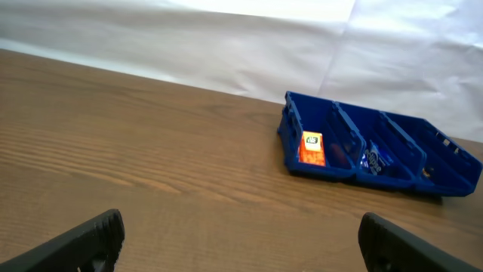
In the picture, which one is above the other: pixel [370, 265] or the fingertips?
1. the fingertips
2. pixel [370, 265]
1

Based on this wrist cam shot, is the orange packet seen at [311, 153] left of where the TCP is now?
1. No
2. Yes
1

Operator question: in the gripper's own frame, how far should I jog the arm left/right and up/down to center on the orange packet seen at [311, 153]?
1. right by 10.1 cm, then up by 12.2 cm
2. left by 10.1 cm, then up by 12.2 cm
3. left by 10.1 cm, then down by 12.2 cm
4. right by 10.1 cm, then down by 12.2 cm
4

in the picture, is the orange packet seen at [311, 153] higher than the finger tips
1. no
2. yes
2

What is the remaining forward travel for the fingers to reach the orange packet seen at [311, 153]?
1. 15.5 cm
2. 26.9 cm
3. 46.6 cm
2

